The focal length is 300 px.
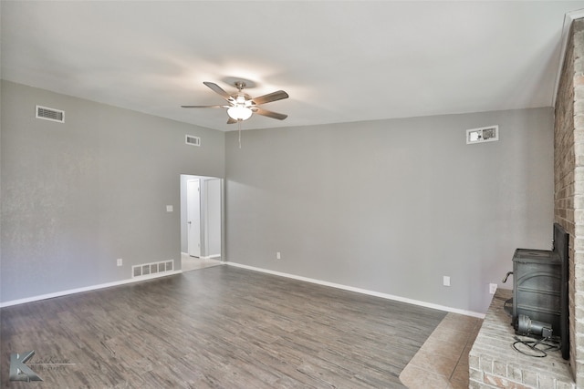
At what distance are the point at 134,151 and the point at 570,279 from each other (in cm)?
560

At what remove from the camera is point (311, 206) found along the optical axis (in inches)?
209

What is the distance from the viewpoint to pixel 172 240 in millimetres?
5613

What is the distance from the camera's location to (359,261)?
15.5 feet

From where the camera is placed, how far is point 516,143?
11.8 feet

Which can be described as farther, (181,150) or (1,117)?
(181,150)

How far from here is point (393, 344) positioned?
3.02 metres

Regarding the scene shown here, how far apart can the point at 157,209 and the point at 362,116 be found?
3868 millimetres

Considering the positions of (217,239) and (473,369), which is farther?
(217,239)

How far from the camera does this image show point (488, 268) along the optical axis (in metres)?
3.76

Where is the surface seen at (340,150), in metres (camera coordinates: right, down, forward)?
(0.80, -0.72, 4.96)

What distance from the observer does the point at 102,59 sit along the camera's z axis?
296 centimetres

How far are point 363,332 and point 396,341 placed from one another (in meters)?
0.34

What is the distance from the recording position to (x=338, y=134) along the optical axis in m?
4.97

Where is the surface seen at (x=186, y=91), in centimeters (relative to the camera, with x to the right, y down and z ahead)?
(-133, -130, 380)

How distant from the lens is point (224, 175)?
258 inches

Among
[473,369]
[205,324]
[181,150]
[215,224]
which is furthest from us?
[215,224]

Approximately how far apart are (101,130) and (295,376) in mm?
4465

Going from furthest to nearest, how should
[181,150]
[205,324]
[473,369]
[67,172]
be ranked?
[181,150] → [67,172] → [205,324] → [473,369]

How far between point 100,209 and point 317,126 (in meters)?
3.73

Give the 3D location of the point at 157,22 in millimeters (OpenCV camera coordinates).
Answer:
(-1012, -1297, 2264)

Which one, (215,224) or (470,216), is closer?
(470,216)

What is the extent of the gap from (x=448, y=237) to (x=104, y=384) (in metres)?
4.02
